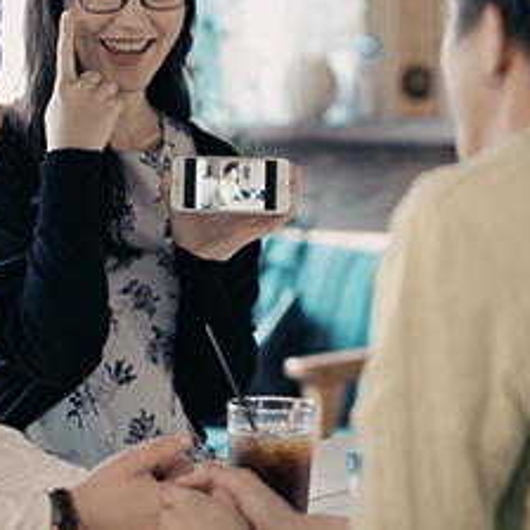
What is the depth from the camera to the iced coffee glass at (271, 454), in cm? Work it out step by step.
Opposite edges: (299, 397), (299, 512)
True span parallel to the image plane ≈ 11.5 cm
Apparent span = 512 - 397 = 115 px
Focal length ≈ 1120 px
Depth = focal length * true span / apparent span = 1120 * 11.5 / 115 = 112.0 cm
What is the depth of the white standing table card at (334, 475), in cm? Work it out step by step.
Opposite edges: (337, 436), (329, 515)
True span parallel to the image plane ≈ 9.8 cm
Apparent span = sqrt((337 - 329)^2 + (515 - 436)^2) = 79 px
Depth = focal length * true span / apparent span = 1120 * 9.8 / 79 = 138.9 cm
